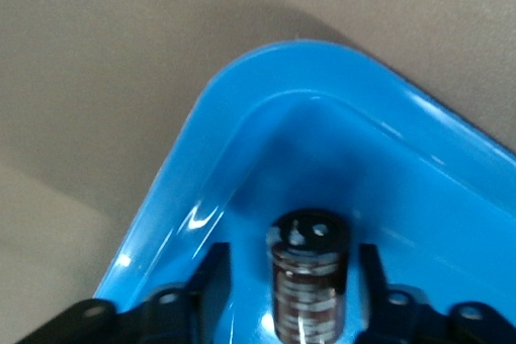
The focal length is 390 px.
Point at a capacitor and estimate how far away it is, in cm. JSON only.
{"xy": [309, 240], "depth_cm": 13.6}
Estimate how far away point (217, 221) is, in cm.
16.0
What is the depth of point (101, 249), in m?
0.18
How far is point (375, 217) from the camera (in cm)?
15.1
